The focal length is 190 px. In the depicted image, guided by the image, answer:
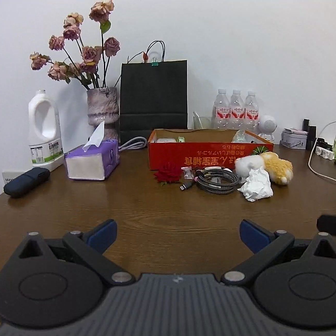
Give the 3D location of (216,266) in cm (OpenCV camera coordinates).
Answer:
(5.4, 11.1, 19.3)

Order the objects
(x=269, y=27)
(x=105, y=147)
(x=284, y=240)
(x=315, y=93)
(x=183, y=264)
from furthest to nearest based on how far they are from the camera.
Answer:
(x=315, y=93) → (x=269, y=27) → (x=105, y=147) → (x=183, y=264) → (x=284, y=240)

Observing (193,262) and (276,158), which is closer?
(193,262)

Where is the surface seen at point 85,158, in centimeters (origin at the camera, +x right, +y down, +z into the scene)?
(-18.5, -2.2, 40.5)

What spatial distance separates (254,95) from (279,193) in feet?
1.713

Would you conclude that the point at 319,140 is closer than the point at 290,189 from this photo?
No

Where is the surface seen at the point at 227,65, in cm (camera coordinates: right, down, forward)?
(24.3, -42.8, 69.6)

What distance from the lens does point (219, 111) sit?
71.6 cm

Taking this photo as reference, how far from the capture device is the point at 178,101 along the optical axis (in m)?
0.663

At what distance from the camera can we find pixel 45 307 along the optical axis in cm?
3.6

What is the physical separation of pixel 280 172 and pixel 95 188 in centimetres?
39.0

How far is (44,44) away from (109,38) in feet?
1.676

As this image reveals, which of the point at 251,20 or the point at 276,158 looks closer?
the point at 276,158

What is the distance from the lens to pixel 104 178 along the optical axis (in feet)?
1.384

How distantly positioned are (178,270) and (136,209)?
0.145 metres

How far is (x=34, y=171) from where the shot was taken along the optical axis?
0.413 meters

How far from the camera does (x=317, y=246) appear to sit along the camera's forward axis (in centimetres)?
6.2

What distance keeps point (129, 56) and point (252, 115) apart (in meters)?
0.569

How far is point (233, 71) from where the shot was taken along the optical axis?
27.58 inches

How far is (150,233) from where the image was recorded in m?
0.255

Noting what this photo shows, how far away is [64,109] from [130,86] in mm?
402

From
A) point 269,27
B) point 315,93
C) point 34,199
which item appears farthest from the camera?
point 315,93

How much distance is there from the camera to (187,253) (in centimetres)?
21.6
